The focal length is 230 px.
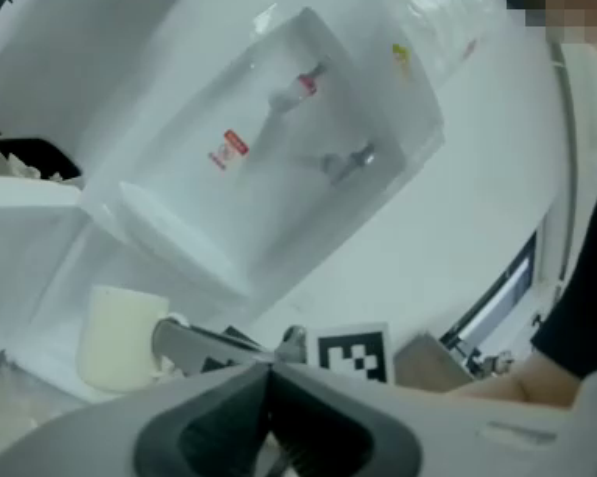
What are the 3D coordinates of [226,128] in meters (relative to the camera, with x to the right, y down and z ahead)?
(-0.077, -0.124, 0.242)

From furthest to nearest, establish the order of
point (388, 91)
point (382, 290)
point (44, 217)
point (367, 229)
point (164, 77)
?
point (382, 290) > point (367, 229) > point (164, 77) > point (388, 91) > point (44, 217)

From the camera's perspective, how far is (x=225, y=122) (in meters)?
0.24

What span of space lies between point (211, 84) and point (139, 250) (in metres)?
0.20

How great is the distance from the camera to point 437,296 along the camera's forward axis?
1.23 metres

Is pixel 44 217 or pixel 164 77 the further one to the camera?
pixel 164 77

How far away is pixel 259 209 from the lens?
0.29 meters

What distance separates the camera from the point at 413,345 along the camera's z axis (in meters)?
1.24

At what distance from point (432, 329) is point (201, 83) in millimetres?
1645

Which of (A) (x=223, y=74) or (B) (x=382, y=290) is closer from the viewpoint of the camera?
(A) (x=223, y=74)

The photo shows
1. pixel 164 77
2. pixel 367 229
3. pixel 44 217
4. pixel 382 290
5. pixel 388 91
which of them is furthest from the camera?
pixel 382 290

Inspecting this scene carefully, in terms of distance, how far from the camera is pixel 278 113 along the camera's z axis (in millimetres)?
252

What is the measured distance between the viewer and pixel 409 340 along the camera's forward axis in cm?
129.0

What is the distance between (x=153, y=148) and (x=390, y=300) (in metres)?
1.11

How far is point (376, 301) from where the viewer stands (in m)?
1.04

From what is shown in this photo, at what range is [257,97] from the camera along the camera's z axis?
0.24 meters

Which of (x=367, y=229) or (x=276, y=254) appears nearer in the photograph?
(x=276, y=254)

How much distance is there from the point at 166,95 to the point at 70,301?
38.0 cm

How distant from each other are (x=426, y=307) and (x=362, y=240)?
26.89 inches

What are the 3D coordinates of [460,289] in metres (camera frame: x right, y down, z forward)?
(0.986, 0.291, 1.307)

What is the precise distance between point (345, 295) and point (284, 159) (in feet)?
2.55

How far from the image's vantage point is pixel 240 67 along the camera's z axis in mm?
210

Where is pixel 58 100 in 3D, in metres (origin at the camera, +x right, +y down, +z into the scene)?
(-0.644, -0.407, 0.397)
